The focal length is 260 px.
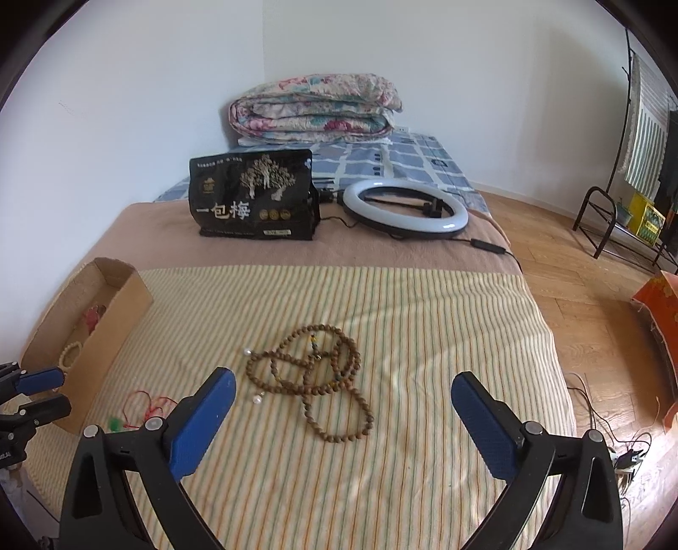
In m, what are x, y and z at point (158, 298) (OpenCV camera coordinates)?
(-0.278, 0.007, 0.327)

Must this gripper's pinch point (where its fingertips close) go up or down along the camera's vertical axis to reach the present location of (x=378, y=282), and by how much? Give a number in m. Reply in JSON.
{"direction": "up", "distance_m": 0.052}

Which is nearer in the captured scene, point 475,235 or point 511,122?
point 475,235

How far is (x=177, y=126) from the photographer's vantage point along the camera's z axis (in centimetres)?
66.3

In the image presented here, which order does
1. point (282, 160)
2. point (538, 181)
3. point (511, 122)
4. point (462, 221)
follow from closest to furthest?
point (282, 160) → point (462, 221) → point (511, 122) → point (538, 181)

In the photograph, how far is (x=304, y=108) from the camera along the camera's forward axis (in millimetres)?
887

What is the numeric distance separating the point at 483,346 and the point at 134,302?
1.503ft

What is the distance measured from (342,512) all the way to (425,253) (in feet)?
1.20

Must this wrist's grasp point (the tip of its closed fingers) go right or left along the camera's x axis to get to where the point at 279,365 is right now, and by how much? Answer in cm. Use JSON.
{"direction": "left", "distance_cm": 6.5}

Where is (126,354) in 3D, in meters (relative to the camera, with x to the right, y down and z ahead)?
(-0.286, 0.080, 0.253)

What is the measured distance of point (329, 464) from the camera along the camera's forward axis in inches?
7.50

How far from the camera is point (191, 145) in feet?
2.54

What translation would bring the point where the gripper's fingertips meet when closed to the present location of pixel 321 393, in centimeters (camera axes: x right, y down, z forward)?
(-1.9, 5.4, 9.5)

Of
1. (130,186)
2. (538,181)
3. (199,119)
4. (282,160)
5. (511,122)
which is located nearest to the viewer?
(282,160)

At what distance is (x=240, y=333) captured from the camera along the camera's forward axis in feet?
0.94

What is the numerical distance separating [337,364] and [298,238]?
0.24m

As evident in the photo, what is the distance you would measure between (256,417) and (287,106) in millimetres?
1137

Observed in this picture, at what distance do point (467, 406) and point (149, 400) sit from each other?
30.4 centimetres

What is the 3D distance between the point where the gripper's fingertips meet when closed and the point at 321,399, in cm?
12.4

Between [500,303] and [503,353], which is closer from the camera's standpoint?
[503,353]

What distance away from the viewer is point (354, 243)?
415mm

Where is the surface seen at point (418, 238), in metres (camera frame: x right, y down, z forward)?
(0.127, -0.092, 0.414)

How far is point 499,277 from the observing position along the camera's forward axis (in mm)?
347

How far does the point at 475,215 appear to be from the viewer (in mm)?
506

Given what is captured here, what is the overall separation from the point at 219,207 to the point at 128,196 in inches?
19.19

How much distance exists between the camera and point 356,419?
220 mm
